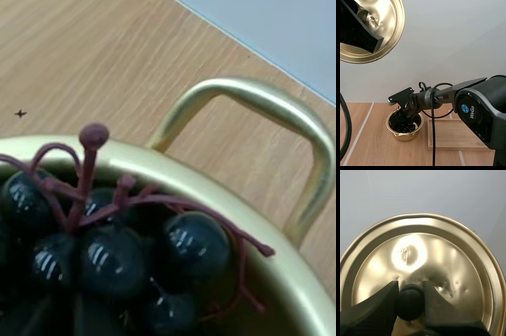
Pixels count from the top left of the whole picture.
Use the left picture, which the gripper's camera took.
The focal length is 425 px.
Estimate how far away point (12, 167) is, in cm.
12.5
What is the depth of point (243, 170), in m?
0.21
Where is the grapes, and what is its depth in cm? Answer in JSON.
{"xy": [91, 258], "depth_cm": 10.2}
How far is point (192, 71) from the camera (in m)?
0.23
